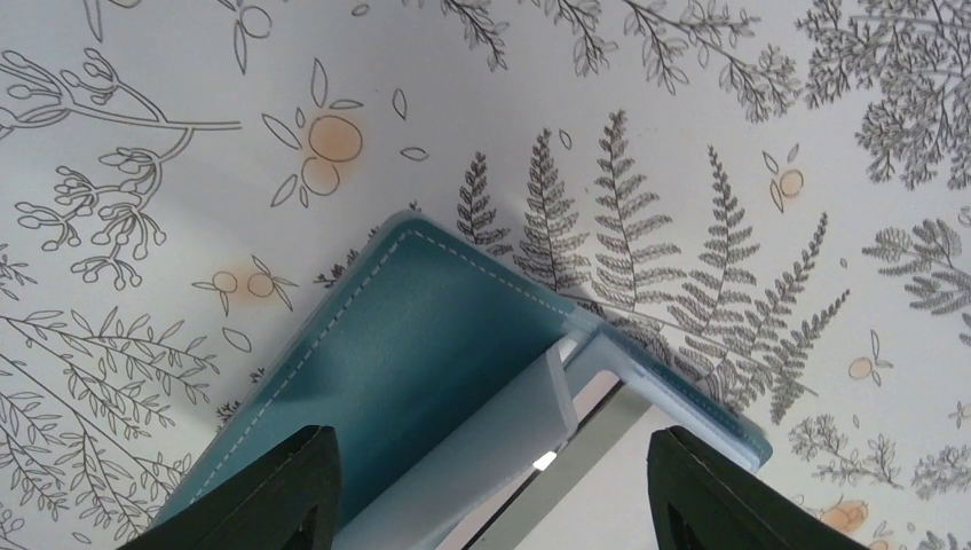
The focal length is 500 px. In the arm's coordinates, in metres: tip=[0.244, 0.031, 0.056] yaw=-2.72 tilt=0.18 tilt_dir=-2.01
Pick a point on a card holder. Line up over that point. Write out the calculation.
Card holder: pixel (401, 355)
Going straight down, the gripper lands at: (497, 452)
Gap right in the picture ≈ -0.018 m
Gap up in the picture ≈ 0.014 m
Picture right, in the arm's axes = (cos(yaw), sin(yaw)) = (cos(-2.72), sin(-2.72)) = (-0.912, -0.409)
Picture up, in the arm's axes = (-sin(yaw), cos(yaw)) = (0.409, -0.912)
Move = gap right * picture right + gap up * picture up = -0.018 * (-0.912, -0.409) + 0.014 * (0.409, -0.912) = (0.022, -0.005) m
Goal = tip + move = (0.244, 0.031) + (0.022, -0.005) = (0.266, 0.026) m
Length of the move = sqrt(0.022^2 + (-0.005)^2) = 0.023 m
Lined up already (within 0.02 m)? 0.023 >= 0.02, so no
